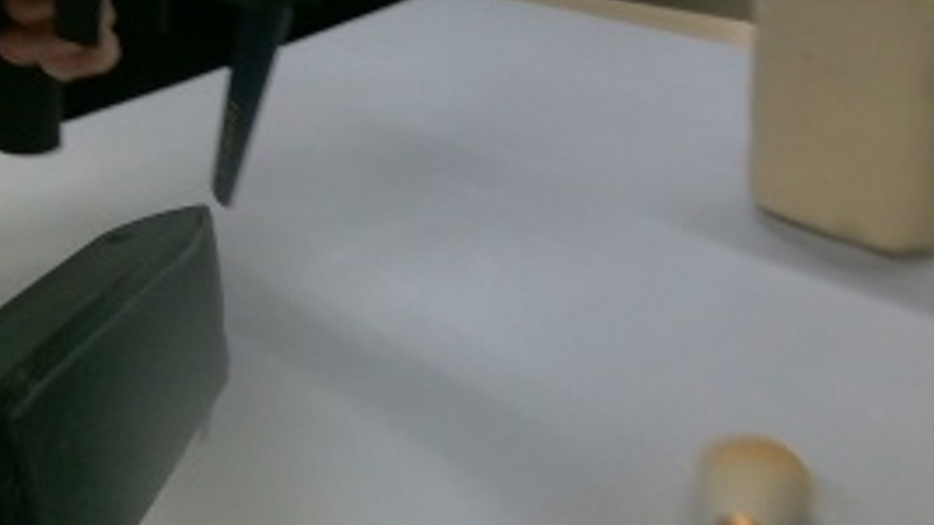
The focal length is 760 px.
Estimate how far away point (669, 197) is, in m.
0.352
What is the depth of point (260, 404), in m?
0.265
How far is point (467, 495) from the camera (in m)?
0.224
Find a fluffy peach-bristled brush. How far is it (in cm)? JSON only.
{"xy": [753, 474], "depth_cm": 19.1}
